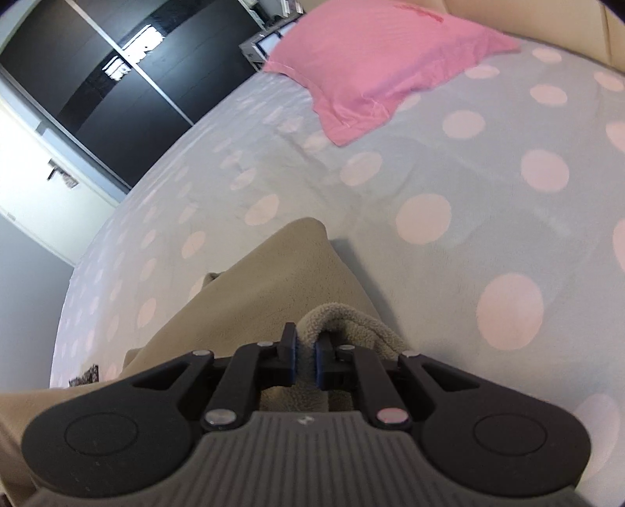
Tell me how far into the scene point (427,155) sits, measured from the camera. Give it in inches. Approximately 14.2 in
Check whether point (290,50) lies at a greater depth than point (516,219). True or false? True
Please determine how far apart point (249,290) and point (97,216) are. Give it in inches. Approximately 95.8 in
